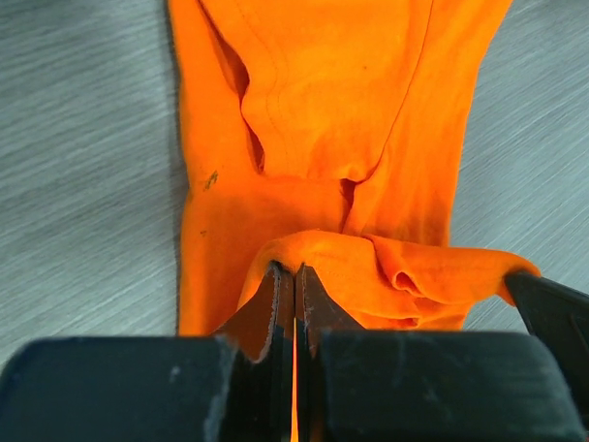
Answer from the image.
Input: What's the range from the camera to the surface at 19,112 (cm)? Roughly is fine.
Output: 15 cm.
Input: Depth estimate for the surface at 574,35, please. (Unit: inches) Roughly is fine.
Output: The surface at 574,35 sits about 12 in away.
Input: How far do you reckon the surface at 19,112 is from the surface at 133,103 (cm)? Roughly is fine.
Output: About 4 cm.
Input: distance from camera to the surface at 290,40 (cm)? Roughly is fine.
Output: Depth: 18 cm.
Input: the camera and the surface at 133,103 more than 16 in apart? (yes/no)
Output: no
